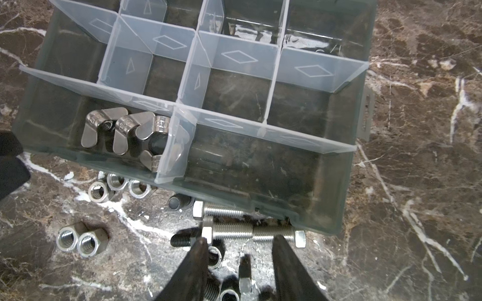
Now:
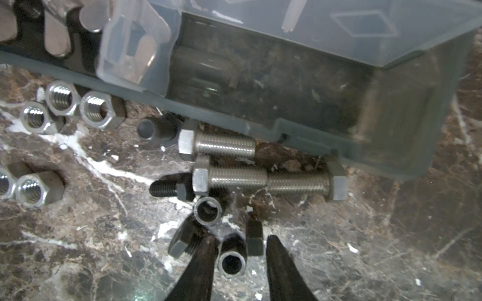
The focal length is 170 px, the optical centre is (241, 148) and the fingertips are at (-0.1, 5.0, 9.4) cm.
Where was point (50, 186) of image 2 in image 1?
[101, 240]
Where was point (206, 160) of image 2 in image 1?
[211, 219]
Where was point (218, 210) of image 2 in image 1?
[218, 256]
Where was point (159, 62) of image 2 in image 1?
[182, 155]
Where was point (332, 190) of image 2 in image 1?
[295, 241]
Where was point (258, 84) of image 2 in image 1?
[245, 165]
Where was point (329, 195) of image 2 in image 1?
[295, 244]
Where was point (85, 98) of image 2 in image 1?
[132, 180]
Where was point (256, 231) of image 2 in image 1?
[246, 273]
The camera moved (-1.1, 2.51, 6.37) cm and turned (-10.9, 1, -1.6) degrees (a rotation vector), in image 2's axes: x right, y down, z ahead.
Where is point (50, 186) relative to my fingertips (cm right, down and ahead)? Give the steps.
Match in image 1: (101, 240)
Lens distortion: small
Without the rotation = (101, 240) rotated by (10.9, -1, 1.6) degrees = (105, 199)
Parallax in x = 105 - 50 = 55 px
Pixels from centre = 105 - 241 = -136 px
Depth = (focal length × move right - pixels from centre × move ahead) / parallax = (170 × (-1.1) - (-136) × 6.37) / 55 = (-187 - (-866.32)) / 55 = 679.32 / 55 = 12.4 cm
Right of the camera ≈ -14.0 cm
Down from the camera ≈ 2.6 cm
Offset = (right, down, depth) - fingertips = (-14.0, 2.6, 12.4) - (-0.1, 5.0, 9.4) = (-13.9, -2.4, 3.0) cm
Between the fingers? no
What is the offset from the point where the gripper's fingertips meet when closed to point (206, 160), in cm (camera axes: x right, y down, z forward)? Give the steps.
Match in image 1: (211, 219)
Lens distortion: small, but non-square pixels can throw off triangulation
Depth ≈ 11.2 cm
Right of the camera = (x - centre x) × depth / focal length = (206 - 241) × 11.2 / 170 = -2.3 cm
Down from the camera = (y - centre y) × depth / focal length = (160 - 148) × 11.2 / 170 = 0.8 cm
Offset = (right, down, depth) - fingertips = (-2.3, 0.8, 11.2) - (-0.1, 5.0, 9.4) = (-2.2, -4.2, 1.8) cm
Between the fingers? no
